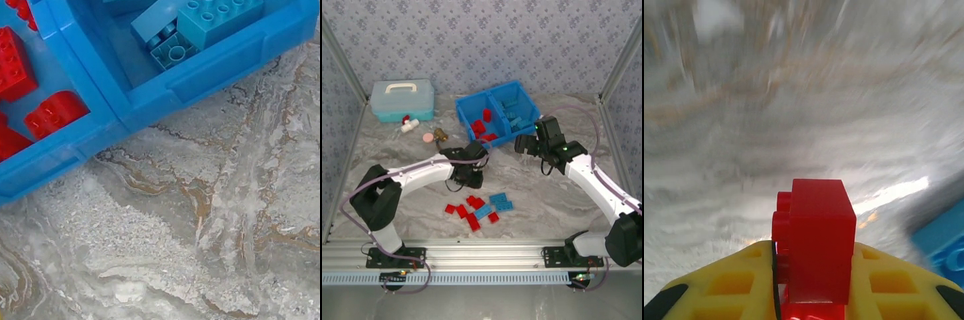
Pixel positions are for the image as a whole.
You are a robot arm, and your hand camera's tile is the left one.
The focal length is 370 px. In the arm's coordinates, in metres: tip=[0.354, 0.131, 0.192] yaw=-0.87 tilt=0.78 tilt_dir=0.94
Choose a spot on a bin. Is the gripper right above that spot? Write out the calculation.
Bin: pixel (187, 79)
Spot straight below the gripper: (240, 302)
Offset right in the image ≈ -0.022 m
Offset up in the image ≈ 0.146 m
Image right, in the arm's axes = (cos(yaw), sin(yaw)) = (cos(-0.87), sin(-0.87)) = (0.645, -0.764)
Image up, in the arm's axes = (-sin(yaw), cos(yaw)) = (0.764, 0.645)
Move = offset right × image right + offset up × image up = -0.022 × (0.645, -0.764) + 0.146 × (0.764, 0.645) = (0.097, 0.111) m
Goal = tip + move = (0.354, 0.131) + (0.097, 0.111) = (0.451, 0.242) m
Length of the move = √(0.097² + 0.111²) = 0.147 m
Lined up (within 0.02 m)? 0.147 ≥ 0.02, so no
